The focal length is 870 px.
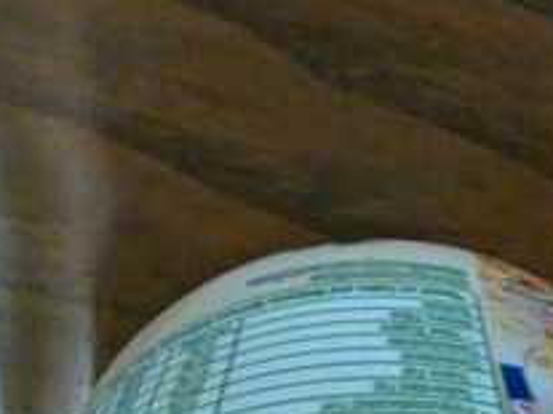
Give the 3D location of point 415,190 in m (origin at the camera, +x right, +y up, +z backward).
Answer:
(0.014, 0.002, -0.087)

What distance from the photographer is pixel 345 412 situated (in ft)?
0.20

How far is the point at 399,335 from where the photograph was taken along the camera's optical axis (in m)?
0.07

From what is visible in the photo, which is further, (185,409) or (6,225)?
(6,225)

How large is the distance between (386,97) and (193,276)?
1.10 inches

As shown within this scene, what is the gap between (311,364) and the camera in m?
0.07

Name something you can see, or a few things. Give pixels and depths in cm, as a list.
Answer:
- labelled cup (297, 409): 6.3 cm

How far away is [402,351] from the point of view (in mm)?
68

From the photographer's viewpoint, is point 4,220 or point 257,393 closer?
point 257,393

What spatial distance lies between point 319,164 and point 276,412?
0.03 metres

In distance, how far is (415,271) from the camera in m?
0.08

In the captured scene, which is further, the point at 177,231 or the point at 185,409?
the point at 177,231

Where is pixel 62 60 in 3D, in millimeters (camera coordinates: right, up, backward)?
(-20, 14, -86)

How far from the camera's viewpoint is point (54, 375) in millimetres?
100

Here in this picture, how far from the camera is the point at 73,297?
0.314 ft

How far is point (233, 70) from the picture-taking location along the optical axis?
0.08 meters

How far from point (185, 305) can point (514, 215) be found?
3.5cm

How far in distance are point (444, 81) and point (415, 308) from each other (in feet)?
0.07
